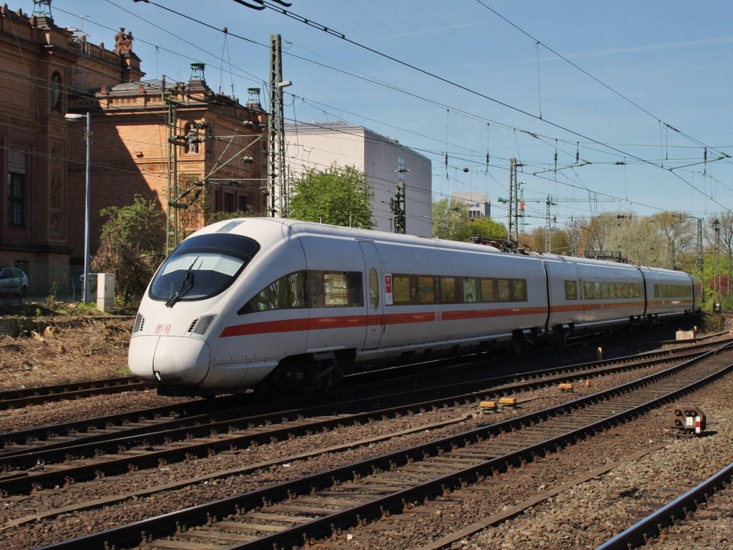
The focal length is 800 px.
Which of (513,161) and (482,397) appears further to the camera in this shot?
(513,161)

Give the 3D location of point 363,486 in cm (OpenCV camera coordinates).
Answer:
(-4, 221, 838)

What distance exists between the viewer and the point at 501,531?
22.5ft

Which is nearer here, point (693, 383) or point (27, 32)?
point (693, 383)

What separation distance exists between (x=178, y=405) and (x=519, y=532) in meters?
7.58

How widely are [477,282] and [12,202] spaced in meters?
26.6

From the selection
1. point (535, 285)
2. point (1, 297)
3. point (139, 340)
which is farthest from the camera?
point (1, 297)

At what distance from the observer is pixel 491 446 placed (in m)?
10.6

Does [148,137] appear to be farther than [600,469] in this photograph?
Yes

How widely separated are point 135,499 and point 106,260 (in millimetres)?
22183

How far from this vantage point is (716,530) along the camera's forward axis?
7.11 meters

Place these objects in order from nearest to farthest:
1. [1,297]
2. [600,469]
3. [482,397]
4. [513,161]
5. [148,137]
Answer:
[600,469] → [482,397] → [1,297] → [513,161] → [148,137]

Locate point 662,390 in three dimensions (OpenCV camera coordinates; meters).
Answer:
(6.17, 2.41, 16.71)

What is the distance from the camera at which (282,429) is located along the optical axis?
1083 centimetres

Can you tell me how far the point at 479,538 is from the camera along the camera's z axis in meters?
6.68

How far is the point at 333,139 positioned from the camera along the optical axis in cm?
7135

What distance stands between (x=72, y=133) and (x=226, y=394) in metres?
37.1

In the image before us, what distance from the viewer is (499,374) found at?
19199mm

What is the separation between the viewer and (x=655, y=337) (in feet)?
116

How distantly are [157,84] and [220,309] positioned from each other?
3716 cm

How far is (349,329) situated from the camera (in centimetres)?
1451

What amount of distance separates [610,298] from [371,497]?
24347 millimetres

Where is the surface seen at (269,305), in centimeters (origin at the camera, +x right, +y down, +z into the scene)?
(-153, 48, 1266)
